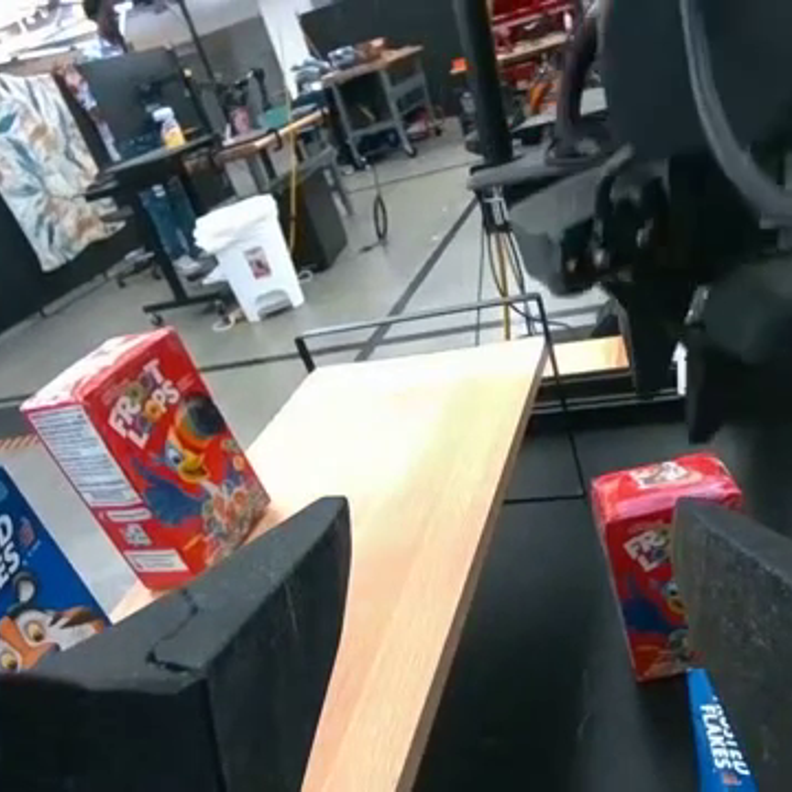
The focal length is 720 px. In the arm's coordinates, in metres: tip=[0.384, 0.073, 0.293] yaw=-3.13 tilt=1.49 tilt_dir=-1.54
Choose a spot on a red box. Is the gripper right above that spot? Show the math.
Red box: at (126, 419)
Spot straight below the gripper: below the picture
Offset right in the picture ≈ -0.180 m
Offset up in the picture ≈ 0.208 m
Picture right, in the arm's axes = (cos(yaw), sin(yaw)) = (cos(-3.13), sin(-3.13)) = (-1.000, -0.012)
Picture up, in the arm's axes = (-sin(yaw), cos(yaw)) = (0.012, -1.000)
Move = offset right × picture right + offset up × picture up = -0.180 × (-1.000, -0.012) + 0.208 × (0.012, -1.000) = (0.182, -0.206) m
Goal = tip + move = (0.384, 0.073) + (0.182, -0.206) = (0.566, -0.133) m
Distance to move = √(0.182² + (-0.206)²) = 0.275 m
Lined up (within 0.02 m)? 0.275 ≥ 0.02, so no
